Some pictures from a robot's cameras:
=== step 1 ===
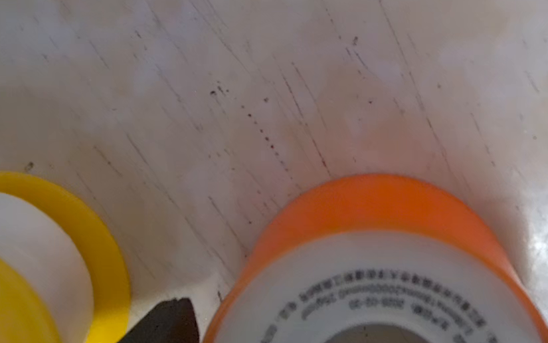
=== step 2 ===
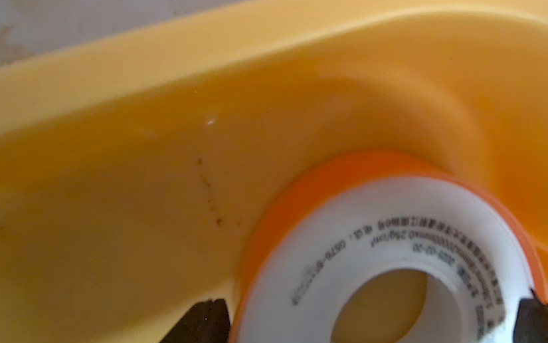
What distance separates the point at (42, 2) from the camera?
102 millimetres.
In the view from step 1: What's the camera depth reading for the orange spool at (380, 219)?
80 millimetres.
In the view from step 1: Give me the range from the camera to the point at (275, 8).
94 millimetres.
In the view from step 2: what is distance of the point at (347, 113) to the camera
107 millimetres.
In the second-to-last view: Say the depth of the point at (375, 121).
98 millimetres.
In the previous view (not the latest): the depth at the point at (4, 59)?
110 millimetres.
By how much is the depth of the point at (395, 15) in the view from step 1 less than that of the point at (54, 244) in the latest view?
23 millimetres.
